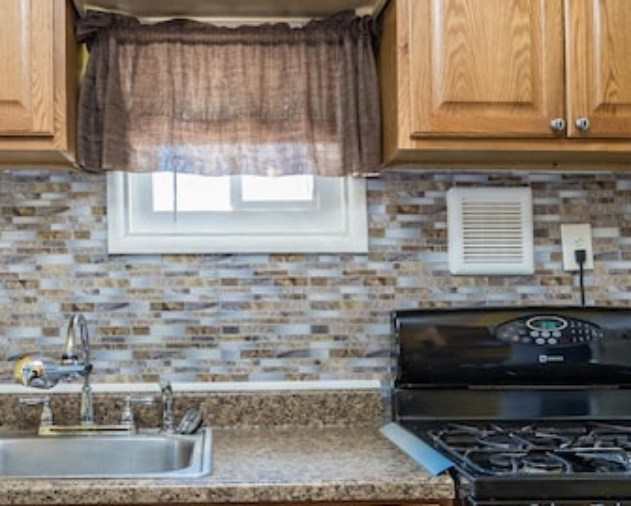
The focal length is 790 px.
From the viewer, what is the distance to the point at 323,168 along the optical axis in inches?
79.6

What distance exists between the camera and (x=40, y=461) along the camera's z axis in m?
1.87

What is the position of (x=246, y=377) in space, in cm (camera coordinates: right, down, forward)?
(-18, 33, 205)

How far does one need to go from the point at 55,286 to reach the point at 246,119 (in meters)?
0.66

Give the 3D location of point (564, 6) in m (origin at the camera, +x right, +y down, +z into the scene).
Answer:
(0.56, -0.56, 1.86)

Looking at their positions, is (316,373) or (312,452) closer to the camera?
(312,452)

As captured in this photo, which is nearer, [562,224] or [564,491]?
[564,491]

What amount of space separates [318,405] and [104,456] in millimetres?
558

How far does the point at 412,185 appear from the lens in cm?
215

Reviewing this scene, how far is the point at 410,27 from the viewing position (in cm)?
182

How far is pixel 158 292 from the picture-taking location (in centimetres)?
204

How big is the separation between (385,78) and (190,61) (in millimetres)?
498

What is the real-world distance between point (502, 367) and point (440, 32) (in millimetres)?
815

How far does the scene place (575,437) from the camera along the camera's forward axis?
180 centimetres

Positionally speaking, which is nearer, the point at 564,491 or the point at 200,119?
the point at 564,491

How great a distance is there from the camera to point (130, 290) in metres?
2.03

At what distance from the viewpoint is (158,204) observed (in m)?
2.07

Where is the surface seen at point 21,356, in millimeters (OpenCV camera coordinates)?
(-764, 268, 1981)

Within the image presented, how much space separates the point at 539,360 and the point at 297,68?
0.95m

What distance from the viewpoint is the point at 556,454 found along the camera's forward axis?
160cm

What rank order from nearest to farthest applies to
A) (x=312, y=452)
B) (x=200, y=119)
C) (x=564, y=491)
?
1. (x=564, y=491)
2. (x=312, y=452)
3. (x=200, y=119)

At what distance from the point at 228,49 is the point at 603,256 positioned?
3.76ft

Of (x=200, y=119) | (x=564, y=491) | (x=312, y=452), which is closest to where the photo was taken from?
(x=564, y=491)
